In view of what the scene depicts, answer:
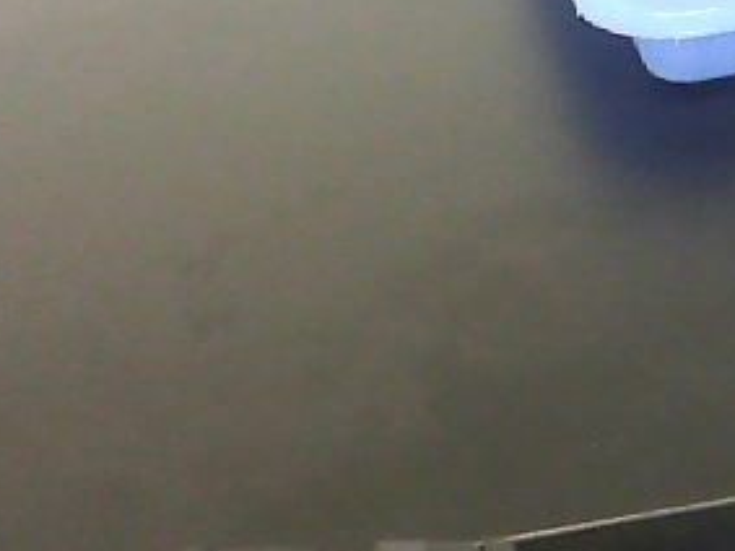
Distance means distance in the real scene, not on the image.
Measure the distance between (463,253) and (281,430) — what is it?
81mm

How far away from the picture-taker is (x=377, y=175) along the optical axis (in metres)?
0.41

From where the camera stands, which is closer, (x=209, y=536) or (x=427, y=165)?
(x=209, y=536)

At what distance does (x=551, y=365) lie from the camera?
32.0cm

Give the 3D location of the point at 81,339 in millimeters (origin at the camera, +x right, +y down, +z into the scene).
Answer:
(-82, 18, 363)

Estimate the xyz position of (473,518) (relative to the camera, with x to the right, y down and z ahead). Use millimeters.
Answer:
(24, 55, 284)

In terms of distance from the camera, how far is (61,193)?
43.3 cm

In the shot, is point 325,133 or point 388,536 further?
point 325,133

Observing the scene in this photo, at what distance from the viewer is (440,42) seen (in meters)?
0.47

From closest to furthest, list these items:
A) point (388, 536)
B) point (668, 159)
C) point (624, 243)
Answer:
point (388, 536)
point (624, 243)
point (668, 159)

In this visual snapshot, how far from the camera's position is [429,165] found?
0.40 metres

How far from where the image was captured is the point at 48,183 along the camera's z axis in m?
0.44

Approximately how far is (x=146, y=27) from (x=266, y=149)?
0.13 m

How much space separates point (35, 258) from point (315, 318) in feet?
0.34

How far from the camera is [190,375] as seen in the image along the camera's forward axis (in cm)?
34.1

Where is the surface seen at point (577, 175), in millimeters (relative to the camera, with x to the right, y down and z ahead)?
(64, -30, 385)

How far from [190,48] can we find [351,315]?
0.653 feet

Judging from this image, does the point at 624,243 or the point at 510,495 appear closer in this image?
the point at 510,495

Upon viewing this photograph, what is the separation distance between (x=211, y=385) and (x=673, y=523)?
0.13m

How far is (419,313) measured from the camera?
34.5 centimetres

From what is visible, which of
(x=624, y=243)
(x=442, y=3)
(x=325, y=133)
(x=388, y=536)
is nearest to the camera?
(x=388, y=536)

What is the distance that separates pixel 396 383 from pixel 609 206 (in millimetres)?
90

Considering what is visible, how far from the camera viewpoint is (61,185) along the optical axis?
0.44 m
